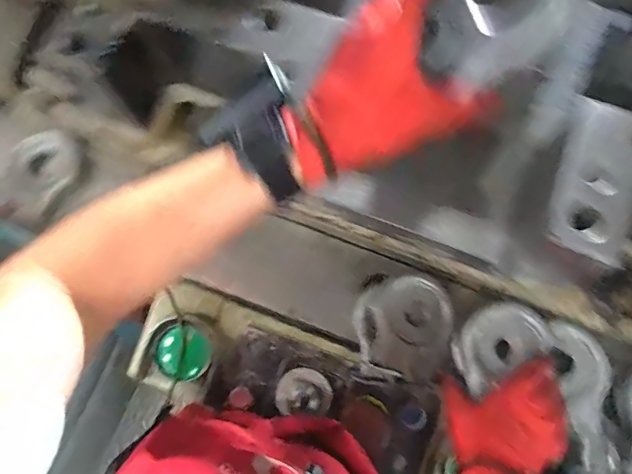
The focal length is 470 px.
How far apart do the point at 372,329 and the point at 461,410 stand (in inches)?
4.86

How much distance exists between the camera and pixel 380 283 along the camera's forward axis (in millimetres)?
555

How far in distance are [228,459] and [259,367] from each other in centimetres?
31.3

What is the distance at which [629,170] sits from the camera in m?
0.376

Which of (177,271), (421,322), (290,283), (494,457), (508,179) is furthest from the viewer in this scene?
(290,283)

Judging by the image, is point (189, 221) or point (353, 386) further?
point (353, 386)

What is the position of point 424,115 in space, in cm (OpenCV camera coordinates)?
(6.6, -7.4, 28.6)

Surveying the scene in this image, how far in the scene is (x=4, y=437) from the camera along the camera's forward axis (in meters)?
0.222

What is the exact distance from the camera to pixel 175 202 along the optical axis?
292 mm

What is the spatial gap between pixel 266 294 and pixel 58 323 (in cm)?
36.7

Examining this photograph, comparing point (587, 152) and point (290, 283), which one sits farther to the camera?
point (290, 283)

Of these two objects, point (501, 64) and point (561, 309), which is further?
point (561, 309)

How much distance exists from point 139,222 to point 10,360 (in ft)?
0.325

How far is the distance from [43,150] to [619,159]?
0.640m

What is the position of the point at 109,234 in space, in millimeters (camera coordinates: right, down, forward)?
(-127, -1, 292)

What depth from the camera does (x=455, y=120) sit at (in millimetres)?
289

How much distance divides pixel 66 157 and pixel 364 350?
459mm

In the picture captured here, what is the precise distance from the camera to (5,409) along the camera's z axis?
0.228 meters

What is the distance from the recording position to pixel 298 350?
57.6 cm

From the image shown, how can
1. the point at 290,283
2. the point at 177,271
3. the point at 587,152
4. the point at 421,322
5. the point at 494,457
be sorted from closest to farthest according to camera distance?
1. the point at 177,271
2. the point at 587,152
3. the point at 494,457
4. the point at 421,322
5. the point at 290,283

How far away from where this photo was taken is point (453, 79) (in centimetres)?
28.8

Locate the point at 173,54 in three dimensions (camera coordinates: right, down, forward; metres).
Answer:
(-0.156, -0.199, 0.516)

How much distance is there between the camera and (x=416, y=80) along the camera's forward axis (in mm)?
279
